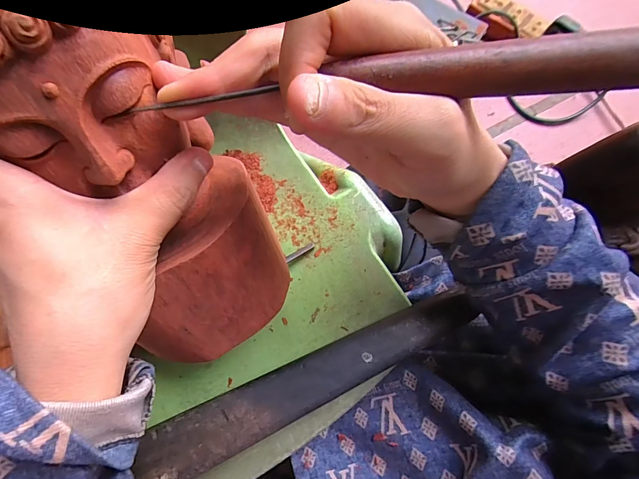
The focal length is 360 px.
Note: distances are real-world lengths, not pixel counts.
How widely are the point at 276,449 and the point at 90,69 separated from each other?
249 mm

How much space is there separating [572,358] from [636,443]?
0.055 meters

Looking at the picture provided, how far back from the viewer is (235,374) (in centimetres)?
26.3

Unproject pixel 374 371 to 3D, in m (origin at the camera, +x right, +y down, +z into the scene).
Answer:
(0.035, 0.087, 0.242)

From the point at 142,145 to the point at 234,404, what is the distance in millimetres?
167

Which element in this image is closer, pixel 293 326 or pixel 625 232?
pixel 293 326

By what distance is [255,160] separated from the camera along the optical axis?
0.316 m

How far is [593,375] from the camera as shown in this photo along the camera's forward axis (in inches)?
8.21

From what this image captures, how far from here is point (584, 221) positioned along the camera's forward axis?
195 millimetres

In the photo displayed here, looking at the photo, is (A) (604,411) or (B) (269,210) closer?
(A) (604,411)

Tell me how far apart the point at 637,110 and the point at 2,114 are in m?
0.821

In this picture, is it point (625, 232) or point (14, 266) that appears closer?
point (14, 266)

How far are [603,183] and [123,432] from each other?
1.294 feet

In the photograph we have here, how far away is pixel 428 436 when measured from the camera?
270 mm

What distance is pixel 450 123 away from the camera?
0.129 metres

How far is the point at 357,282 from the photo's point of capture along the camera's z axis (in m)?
0.282

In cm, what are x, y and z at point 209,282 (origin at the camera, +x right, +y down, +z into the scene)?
(-5.7, 2.2, 18.1)

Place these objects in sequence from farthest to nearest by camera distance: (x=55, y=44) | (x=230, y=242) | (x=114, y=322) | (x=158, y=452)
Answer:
(x=158, y=452), (x=230, y=242), (x=114, y=322), (x=55, y=44)

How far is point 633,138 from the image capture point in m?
0.299

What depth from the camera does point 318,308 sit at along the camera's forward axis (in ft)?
0.911

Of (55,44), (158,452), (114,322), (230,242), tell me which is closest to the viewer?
(55,44)

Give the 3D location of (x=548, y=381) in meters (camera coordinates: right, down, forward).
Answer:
(0.130, 0.082, 0.223)
